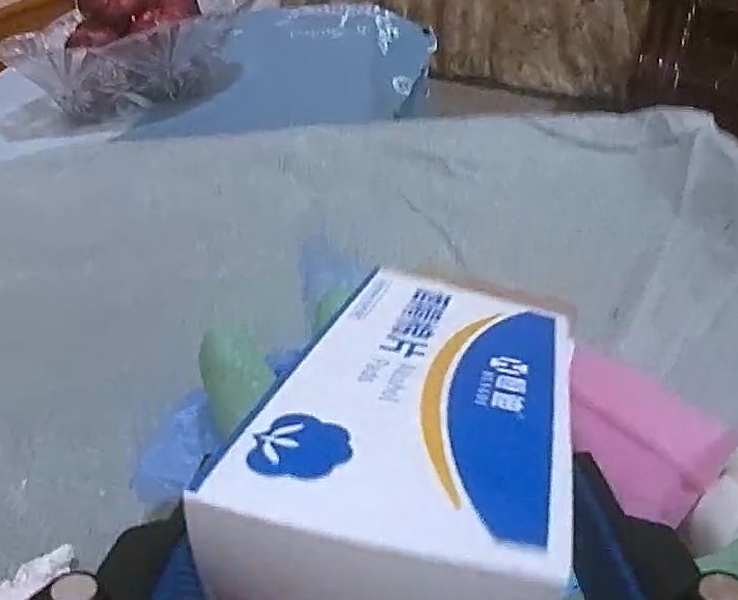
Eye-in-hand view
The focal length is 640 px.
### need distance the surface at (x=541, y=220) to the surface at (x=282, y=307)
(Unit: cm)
15.0 centimeters

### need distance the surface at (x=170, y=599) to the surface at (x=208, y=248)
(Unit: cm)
27.7 centimeters

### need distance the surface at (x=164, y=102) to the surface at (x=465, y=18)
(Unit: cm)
180.8 centimeters

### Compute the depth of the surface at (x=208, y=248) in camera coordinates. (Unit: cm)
34.2 centimeters

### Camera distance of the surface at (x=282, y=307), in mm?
297 millimeters

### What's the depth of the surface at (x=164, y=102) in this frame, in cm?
55.7 centimeters

